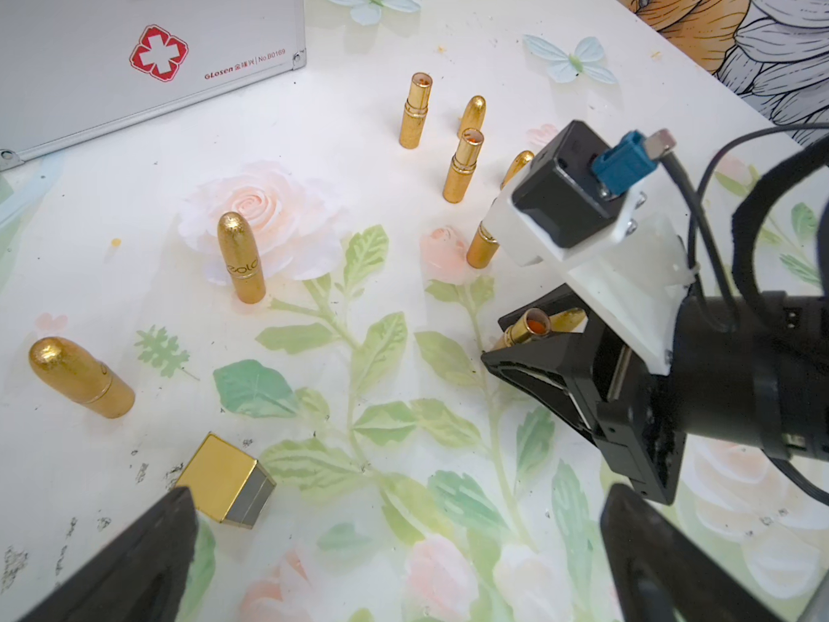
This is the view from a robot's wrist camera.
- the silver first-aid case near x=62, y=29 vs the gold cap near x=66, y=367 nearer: gold cap
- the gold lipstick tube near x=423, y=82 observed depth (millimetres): 333
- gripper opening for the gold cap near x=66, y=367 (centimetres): 2
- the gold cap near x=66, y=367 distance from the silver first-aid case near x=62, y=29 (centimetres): 21
